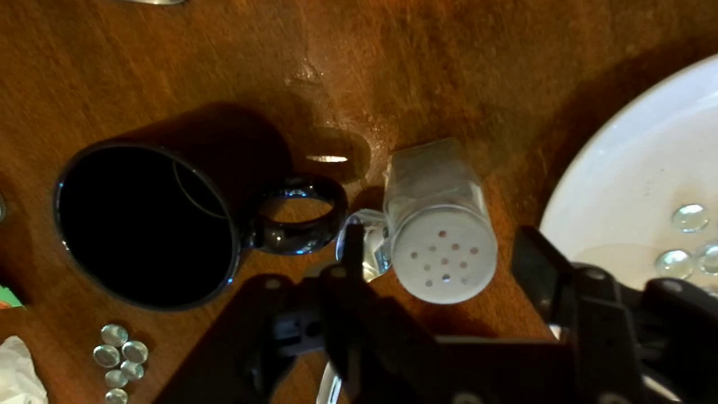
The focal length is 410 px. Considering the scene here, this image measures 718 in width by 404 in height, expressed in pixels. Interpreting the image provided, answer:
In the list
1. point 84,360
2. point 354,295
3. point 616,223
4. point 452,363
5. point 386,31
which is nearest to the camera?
point 452,363

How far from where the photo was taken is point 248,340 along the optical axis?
0.305ft

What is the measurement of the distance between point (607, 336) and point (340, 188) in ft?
0.547

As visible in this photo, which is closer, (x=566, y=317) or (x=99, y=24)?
(x=566, y=317)

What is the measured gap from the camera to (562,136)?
23.6 cm

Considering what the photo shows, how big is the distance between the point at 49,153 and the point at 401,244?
9.95 inches

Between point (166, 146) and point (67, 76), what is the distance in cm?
14.3

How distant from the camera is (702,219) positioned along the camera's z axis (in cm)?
24.0

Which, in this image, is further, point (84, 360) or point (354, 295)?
point (84, 360)

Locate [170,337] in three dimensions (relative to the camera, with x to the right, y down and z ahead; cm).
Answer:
(-14.9, 10.4, 32.0)

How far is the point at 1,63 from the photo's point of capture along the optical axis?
0.250m

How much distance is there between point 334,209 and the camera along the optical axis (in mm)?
206

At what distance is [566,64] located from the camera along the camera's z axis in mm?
222

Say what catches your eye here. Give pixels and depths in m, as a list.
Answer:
- container (428, 174): 0.189 m

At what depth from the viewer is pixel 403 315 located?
96mm

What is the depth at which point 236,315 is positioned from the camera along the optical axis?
0.102 m

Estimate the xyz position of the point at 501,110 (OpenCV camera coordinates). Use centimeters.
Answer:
(7.9, -5.3, 23.4)

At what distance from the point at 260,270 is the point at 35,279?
0.176 meters
